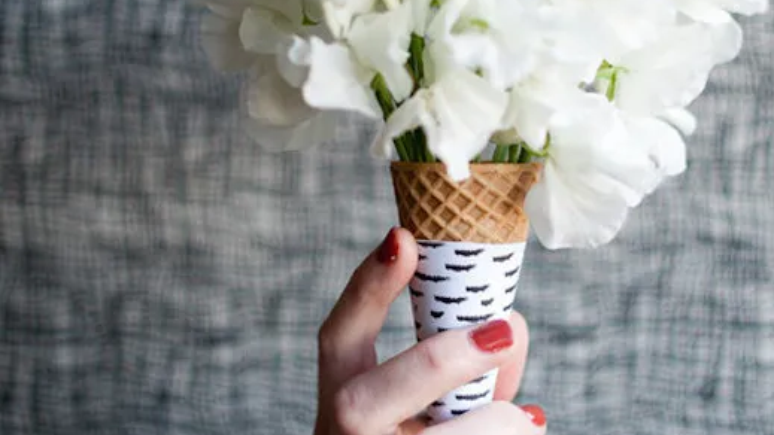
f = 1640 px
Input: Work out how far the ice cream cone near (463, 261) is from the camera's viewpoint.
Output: Close to 55.6 centimetres.
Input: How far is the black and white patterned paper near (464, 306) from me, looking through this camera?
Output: Maybe 56.1 centimetres.
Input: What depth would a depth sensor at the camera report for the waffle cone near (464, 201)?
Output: Roughly 55.2 centimetres from the viewpoint.
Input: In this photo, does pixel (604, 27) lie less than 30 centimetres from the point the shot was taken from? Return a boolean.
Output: False
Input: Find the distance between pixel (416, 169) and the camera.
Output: About 55.5 centimetres from the camera.
